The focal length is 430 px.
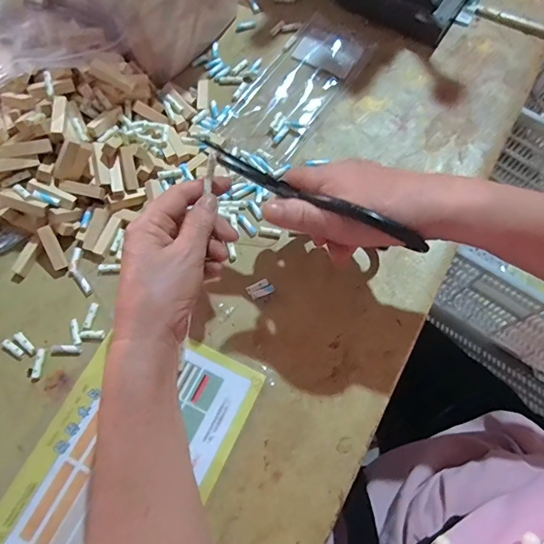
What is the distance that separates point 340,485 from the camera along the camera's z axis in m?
0.33

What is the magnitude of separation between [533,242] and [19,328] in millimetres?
407

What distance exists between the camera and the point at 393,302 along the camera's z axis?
387 mm

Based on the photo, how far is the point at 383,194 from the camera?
282 millimetres

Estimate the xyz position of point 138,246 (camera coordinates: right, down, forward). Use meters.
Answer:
(-0.089, -0.017, 0.285)

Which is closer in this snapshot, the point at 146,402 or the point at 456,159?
the point at 146,402

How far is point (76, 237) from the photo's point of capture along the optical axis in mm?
400

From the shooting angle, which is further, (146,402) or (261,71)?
(261,71)

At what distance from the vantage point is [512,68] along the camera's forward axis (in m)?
0.48

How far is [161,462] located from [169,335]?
79 millimetres

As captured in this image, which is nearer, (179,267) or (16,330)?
(179,267)

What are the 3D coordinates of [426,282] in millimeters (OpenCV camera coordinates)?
(140, 9, 388)

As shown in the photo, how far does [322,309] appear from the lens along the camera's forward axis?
0.39 m

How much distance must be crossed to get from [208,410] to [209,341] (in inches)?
2.24

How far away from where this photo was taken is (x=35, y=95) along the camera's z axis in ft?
1.26

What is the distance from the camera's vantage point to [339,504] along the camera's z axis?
327 millimetres

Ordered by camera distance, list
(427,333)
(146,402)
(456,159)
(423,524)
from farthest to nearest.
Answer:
(427,333), (456,159), (423,524), (146,402)

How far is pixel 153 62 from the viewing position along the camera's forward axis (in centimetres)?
45.3

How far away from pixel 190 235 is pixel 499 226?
20.2 cm

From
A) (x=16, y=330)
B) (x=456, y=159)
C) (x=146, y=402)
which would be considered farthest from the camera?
(x=456, y=159)

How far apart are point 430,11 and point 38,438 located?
0.58 m

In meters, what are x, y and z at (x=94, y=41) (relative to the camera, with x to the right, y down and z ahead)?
(-0.174, -0.225, 0.419)

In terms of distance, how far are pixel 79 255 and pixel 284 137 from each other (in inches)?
9.22
